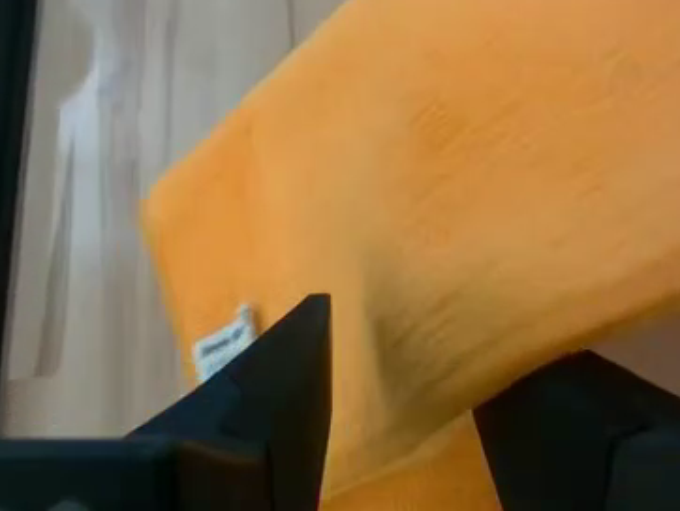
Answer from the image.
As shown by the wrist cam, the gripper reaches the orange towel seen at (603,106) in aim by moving up.
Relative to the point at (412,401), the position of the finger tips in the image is higher.
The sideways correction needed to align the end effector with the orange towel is 3.6 cm to the right.
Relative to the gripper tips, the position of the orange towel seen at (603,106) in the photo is higher.
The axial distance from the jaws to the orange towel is 0.9 cm.
